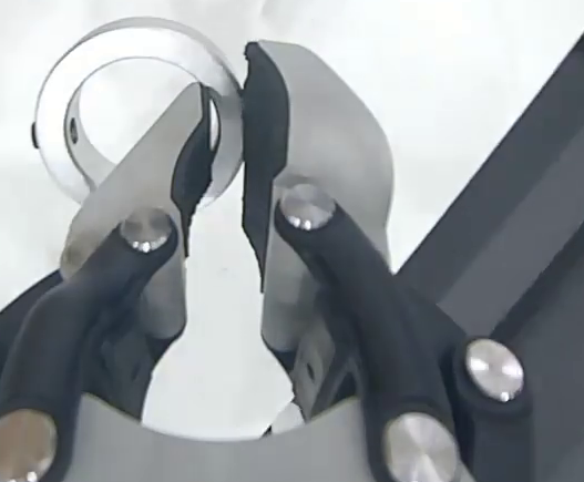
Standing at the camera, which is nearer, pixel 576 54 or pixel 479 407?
pixel 479 407

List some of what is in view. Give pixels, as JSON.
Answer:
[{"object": "metal ring", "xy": [125, 36]}]

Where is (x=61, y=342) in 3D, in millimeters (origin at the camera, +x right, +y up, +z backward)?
(-31, -14, -74)

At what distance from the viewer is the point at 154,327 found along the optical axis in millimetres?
93

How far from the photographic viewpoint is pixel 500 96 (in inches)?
9.49

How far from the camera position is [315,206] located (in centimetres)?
9.0

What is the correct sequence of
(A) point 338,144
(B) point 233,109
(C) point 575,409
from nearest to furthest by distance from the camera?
(A) point 338,144 < (B) point 233,109 < (C) point 575,409

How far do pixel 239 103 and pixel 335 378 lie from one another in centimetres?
6.4

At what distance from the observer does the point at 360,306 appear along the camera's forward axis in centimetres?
8.1

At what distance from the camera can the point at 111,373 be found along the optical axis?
0.270 feet

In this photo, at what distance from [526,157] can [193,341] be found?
0.729m

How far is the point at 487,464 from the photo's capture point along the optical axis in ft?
0.238

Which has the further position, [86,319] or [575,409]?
[575,409]

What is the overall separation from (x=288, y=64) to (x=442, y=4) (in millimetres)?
139

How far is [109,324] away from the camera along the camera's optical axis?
0.081 m

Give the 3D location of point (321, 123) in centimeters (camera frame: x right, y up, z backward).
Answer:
(0.6, 2.2, -10.1)

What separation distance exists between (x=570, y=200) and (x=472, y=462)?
0.945 meters

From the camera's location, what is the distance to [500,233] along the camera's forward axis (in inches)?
36.03
